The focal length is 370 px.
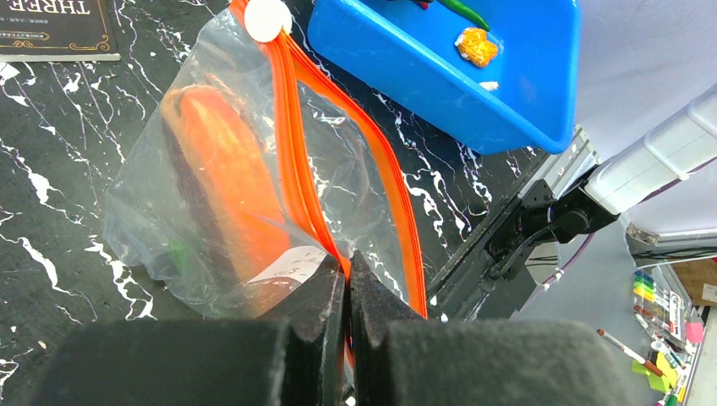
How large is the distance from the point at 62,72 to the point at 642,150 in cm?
60.0

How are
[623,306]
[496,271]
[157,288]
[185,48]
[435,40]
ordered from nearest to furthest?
[157,288]
[185,48]
[496,271]
[435,40]
[623,306]

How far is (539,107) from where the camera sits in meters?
0.54

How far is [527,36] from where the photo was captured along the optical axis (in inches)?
24.20

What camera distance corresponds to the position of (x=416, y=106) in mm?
504

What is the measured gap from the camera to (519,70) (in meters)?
0.60

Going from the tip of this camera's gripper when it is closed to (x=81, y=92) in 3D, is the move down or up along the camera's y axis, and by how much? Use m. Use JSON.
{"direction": "up", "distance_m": 0.127}

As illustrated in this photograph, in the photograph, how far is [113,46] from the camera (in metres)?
0.36

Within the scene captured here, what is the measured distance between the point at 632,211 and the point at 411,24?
0.61 metres

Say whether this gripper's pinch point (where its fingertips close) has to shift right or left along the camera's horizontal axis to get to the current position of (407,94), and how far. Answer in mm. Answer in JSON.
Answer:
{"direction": "right", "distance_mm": 76}

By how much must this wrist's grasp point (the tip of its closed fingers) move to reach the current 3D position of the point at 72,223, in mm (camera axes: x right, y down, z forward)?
(-246, -4, 171)

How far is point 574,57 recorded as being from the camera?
1.750ft

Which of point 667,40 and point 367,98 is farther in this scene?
point 667,40

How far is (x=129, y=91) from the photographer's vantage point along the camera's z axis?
0.36m

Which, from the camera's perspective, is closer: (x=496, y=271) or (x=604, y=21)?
(x=496, y=271)

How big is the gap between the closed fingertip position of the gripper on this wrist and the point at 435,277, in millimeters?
374

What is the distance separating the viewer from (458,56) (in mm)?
601

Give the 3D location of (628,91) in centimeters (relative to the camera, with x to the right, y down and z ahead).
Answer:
(48.8, -20.2, 63.6)

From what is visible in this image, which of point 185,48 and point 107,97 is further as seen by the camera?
point 185,48

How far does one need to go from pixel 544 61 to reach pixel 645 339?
0.57 m

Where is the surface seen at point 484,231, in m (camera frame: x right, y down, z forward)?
(0.203, 0.038, 0.557)

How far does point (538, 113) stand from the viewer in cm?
53.5

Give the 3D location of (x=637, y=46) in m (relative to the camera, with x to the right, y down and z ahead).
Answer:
(0.468, -0.263, 0.591)

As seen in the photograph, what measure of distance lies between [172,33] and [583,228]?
1.814ft

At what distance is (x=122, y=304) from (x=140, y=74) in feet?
0.75

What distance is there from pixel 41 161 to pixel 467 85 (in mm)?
425

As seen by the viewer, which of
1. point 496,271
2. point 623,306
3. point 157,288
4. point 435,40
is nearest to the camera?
point 157,288
